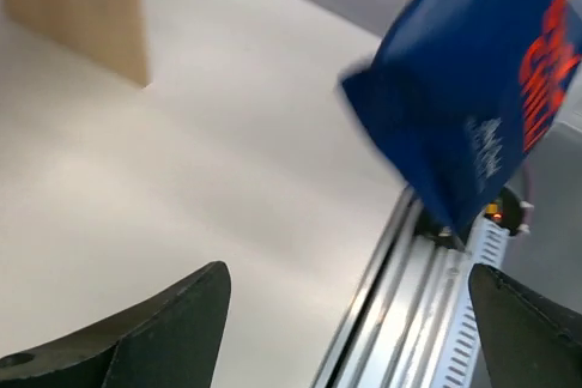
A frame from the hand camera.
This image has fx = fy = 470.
- What's the forward offset of the blue chips bag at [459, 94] from the fingertips along the tool axis? Roughly is fine.
- 1 in
- So is the blue chips bag left of the fingers, or right of them?
[a] right [b] left
- [a]
